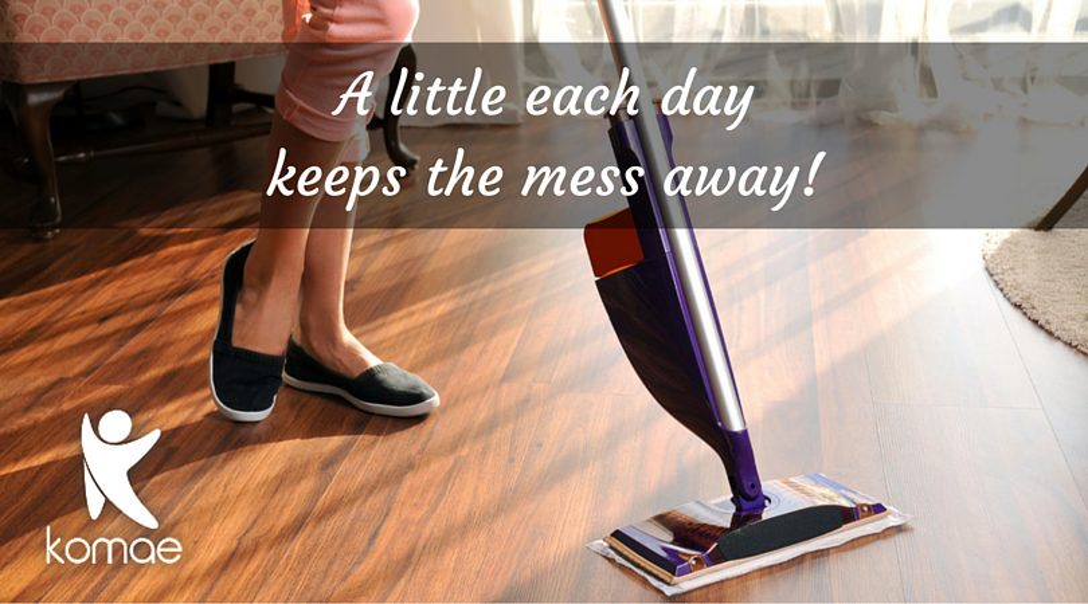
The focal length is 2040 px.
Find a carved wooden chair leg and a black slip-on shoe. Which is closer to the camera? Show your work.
Carved wooden chair leg: at (395, 120), depth ≈ 390.2 cm
Black slip-on shoe: at (238, 364), depth ≈ 266.8 cm
Depths: 266.8 < 390.2
Answer: black slip-on shoe
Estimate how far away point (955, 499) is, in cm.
243.9
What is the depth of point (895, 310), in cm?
302.2
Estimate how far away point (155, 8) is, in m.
3.454
